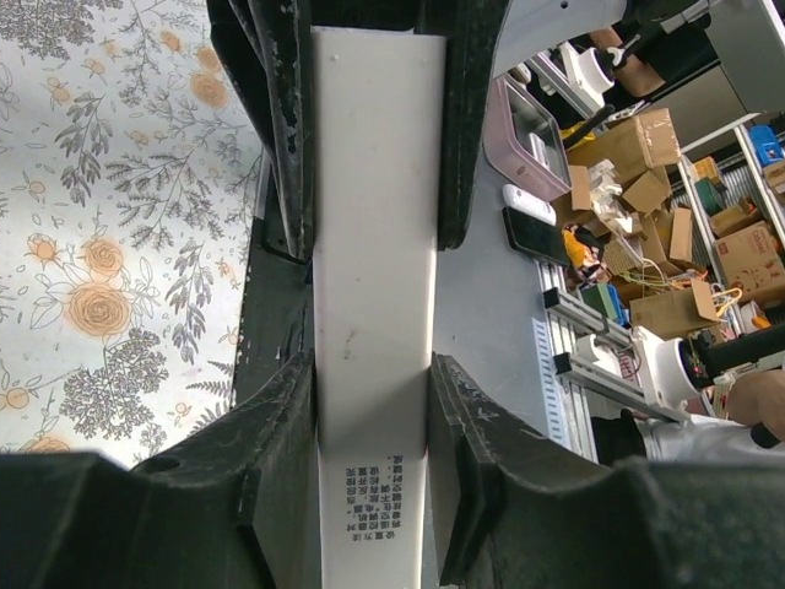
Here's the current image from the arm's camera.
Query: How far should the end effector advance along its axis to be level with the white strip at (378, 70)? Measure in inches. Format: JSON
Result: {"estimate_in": 0.9}
